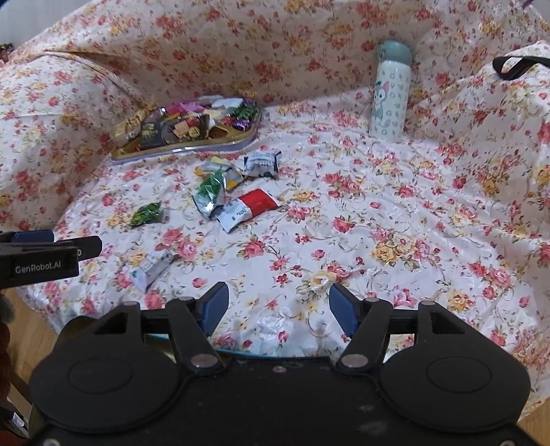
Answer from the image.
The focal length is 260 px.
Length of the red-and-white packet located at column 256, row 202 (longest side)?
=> 7.1 cm
